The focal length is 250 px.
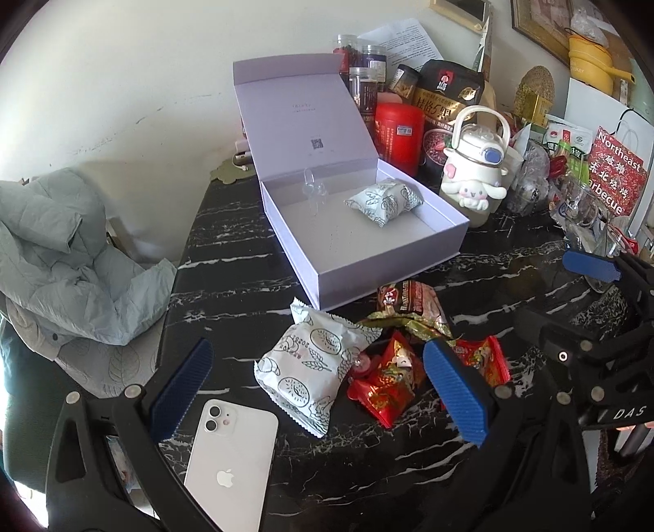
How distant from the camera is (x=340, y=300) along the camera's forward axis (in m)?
0.269

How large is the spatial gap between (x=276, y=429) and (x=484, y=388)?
17.1 cm

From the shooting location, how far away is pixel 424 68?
0.430m

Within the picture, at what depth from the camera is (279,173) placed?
38.0 centimetres

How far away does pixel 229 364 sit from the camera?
224 mm

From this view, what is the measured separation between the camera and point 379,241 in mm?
344

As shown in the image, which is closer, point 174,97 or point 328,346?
point 328,346

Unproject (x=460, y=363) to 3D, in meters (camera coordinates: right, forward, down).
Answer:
(0.056, 0.082, 0.040)

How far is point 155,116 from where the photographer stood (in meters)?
0.479

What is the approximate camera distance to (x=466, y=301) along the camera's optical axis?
0.267 m

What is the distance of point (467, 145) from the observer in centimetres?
28.8

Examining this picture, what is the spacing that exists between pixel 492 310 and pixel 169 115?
31.10 inches

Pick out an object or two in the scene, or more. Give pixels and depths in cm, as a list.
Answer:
- white bread packet [313, 370]: 17.9 cm
- white iPhone [233, 454]: 15.3 cm

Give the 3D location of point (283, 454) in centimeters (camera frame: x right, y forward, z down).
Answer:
(-3.0, 16.2, 16.0)

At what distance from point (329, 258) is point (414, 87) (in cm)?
48.6

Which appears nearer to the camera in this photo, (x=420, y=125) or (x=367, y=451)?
(x=367, y=451)

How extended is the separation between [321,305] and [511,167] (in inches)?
15.72

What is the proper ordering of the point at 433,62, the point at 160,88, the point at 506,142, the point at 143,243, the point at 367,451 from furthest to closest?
the point at 143,243
the point at 160,88
the point at 433,62
the point at 506,142
the point at 367,451
